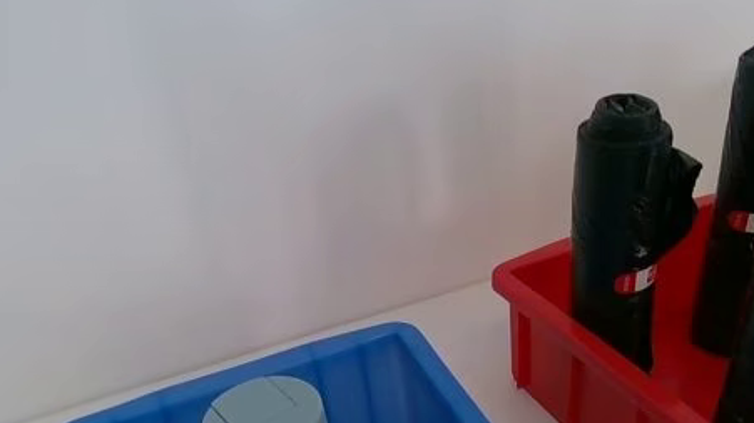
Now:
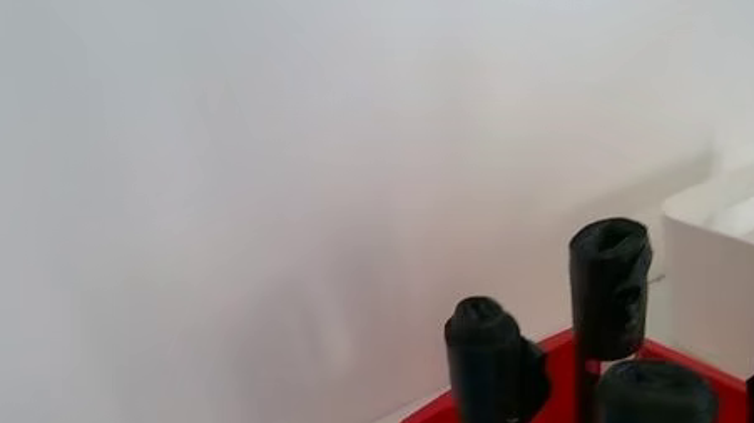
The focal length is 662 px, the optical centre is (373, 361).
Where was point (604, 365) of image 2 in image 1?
[753, 214]
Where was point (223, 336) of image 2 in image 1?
[311, 156]
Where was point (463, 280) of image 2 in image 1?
hidden
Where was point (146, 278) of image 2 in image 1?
[236, 68]
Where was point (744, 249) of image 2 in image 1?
out of view
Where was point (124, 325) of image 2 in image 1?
[207, 120]
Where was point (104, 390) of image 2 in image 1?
[178, 194]
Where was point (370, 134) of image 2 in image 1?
out of view
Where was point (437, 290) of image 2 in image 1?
[551, 146]
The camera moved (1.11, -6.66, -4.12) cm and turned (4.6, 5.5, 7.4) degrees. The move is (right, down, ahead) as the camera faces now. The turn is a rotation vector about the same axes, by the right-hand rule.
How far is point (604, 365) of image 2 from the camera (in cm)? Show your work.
Match in image 1: (753, 214)
Lens distortion: small
Corrected for the turn = (753, 214) rotated by (-4.6, -5.5, -7.4) degrees = (650, 234)
Parallax in y = 234 - 365 = -131 px
Pixels from centre = 234 - 361 = -127 px
Depth = (focal length * move down - pixels from centre * move ahead) / parallax = (662 * (-6.66) - (-127) * (-4.12)) / (-131) = (-4408.92 - 523.24) / (-131) = -4932.16 / (-131) = 37.7 cm
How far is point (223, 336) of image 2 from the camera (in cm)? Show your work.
Match in image 1: (311, 156)
Lens distortion: small
Corrected for the turn = (311, 156) rotated by (-4.6, -5.5, -7.4) degrees = (226, 224)
Parallax in y = 224 - 336 = -112 px
Pixels from centre = 224 - 361 = -137 px
Depth = (focal length * move down - pixels from centre * move ahead) / parallax = (662 * (-6.66) - (-137) * (-4.12)) / (-112) = (-4408.92 - 564.44) / (-112) = -4973.36 / (-112) = 44.4 cm
